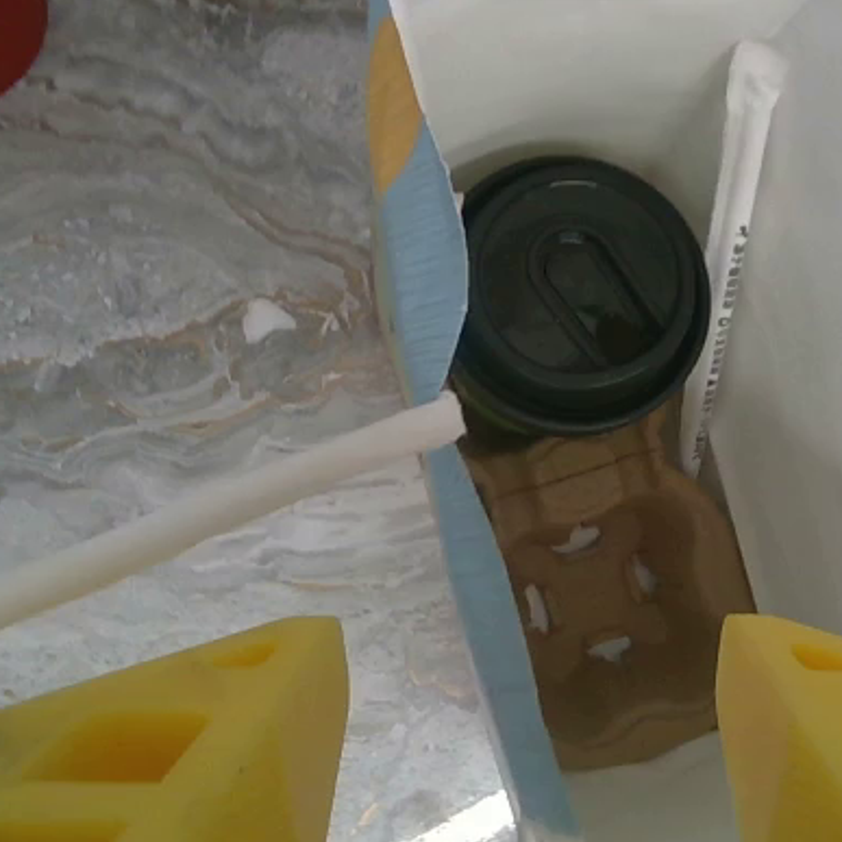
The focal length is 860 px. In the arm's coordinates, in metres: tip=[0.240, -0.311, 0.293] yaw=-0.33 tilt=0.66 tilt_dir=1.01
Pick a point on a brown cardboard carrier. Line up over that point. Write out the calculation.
Brown cardboard carrier: pixel (608, 579)
Where the gripper would land: (493, 623)
Gap right in the image ≈ 0.079 m
Gap up in the image ≈ -0.013 m (measured in the arm's xy plane; from this camera angle, the point appears above the landing spot)
Image right, in the arm's axes = (cos(yaw), sin(yaw)) = (cos(-0.33), sin(-0.33)) = (0.946, -0.324)
Image up, in the arm's axes = (-sin(yaw), cos(yaw)) = (0.324, 0.946)
Move = gap right * image right + gap up * image up = 0.079 * (0.946, -0.324) + (-0.013) * (0.324, 0.946) = (0.071, -0.038) m
New position = tip + move = (0.240, -0.311) + (0.071, -0.038) = (0.311, -0.349) m
Length of the move = sqrt(0.071^2 + (-0.038)^2) = 0.081 m
Lined up before moving (within 0.02 m)? 0.081 >= 0.02, so no
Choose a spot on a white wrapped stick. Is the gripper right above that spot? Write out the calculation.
White wrapped stick: pixel (738, 231)
Where the gripper would land: (493, 623)
Gap right in the image ≈ 0.087 m
Gap up in the image ≈ 0.098 m
Image right, in the arm's axes = (cos(yaw), sin(yaw)) = (cos(-0.33), sin(-0.33)) = (0.946, -0.324)
Image up, in the arm's axes = (-sin(yaw), cos(yaw)) = (0.324, 0.946)
Move = gap right * image right + gap up * image up = 0.087 * (0.946, -0.324) + 0.098 * (0.324, 0.946) = (0.114, 0.065) m
New position = tip + move = (0.240, -0.311) + (0.114, 0.065) = (0.354, -0.246) m
Length of the move = sqrt(0.114^2 + 0.065^2) = 0.131 m
Lined up (within 0.02 m)? 0.131 >= 0.02, so no
